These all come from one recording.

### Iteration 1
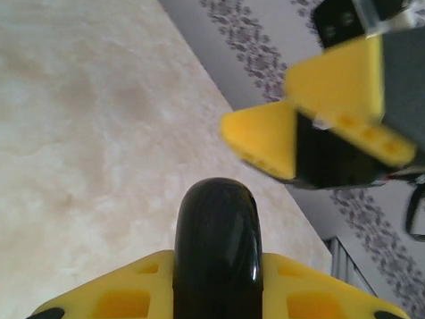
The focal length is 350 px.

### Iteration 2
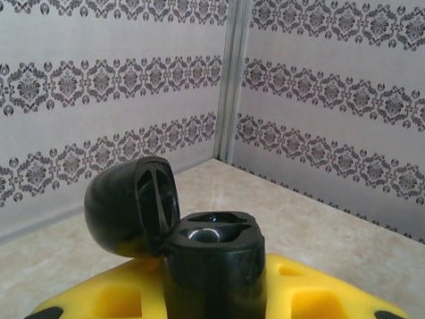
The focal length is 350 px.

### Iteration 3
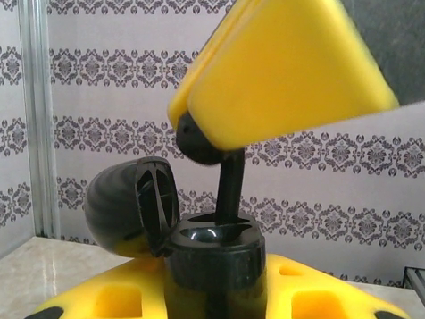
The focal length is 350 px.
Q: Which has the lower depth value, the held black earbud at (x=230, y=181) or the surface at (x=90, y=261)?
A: the held black earbud at (x=230, y=181)
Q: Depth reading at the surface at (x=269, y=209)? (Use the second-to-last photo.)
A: 64.8 cm
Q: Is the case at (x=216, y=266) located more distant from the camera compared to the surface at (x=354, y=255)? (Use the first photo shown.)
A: no
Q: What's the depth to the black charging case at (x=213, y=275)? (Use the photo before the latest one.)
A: 6.2 cm
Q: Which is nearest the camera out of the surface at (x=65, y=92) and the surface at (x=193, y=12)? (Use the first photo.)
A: the surface at (x=65, y=92)
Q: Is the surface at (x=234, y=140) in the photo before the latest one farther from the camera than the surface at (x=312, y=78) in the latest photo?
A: yes
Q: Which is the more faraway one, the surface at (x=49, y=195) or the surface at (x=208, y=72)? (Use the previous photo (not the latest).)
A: the surface at (x=208, y=72)
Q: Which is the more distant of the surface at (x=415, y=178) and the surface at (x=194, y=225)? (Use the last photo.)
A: the surface at (x=415, y=178)
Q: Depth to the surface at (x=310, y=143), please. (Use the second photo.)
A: 75.3 cm
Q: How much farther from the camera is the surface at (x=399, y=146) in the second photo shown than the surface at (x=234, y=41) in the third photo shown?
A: 57.1 cm
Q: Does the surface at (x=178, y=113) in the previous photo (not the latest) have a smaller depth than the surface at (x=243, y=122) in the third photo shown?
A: no
